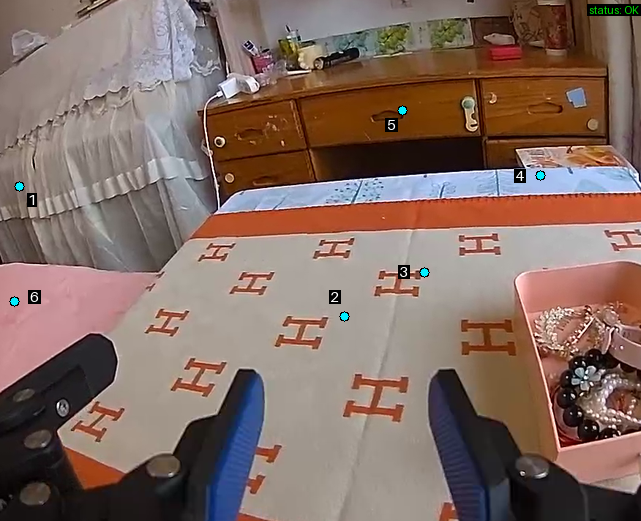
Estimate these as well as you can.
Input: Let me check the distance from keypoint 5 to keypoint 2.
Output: Between keypoint 5 and keypoint 2, the distance is 33.2 inches.
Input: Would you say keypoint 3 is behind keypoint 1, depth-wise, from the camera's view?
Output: No
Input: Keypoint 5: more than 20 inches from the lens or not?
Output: Yes
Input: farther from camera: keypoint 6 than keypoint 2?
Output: Yes
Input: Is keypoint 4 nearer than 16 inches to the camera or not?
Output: No
